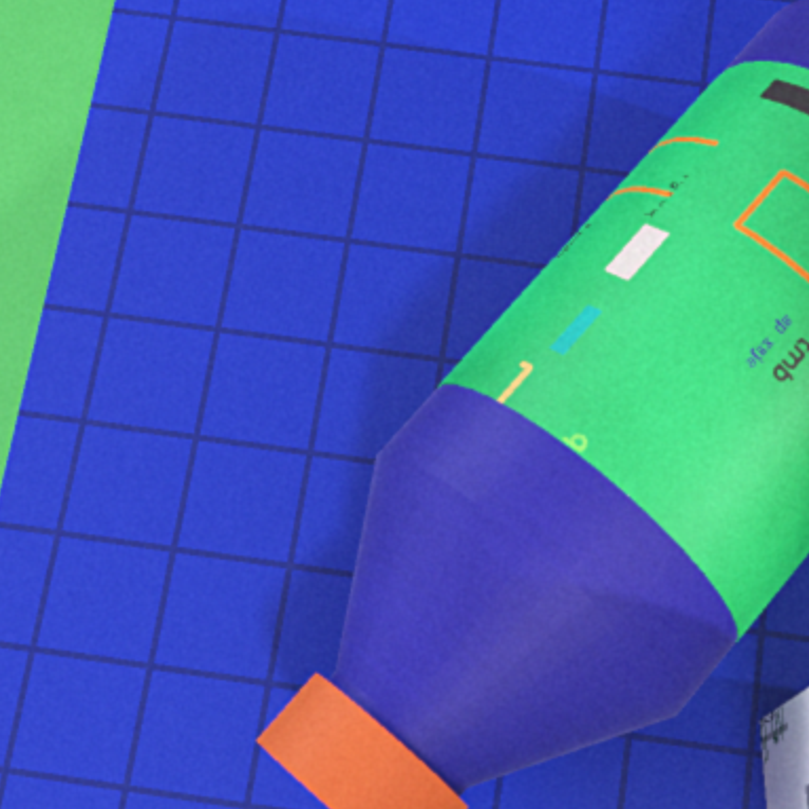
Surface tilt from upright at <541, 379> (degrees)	61
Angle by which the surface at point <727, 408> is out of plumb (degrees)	73
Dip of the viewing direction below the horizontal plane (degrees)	73
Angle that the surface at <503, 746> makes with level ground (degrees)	60
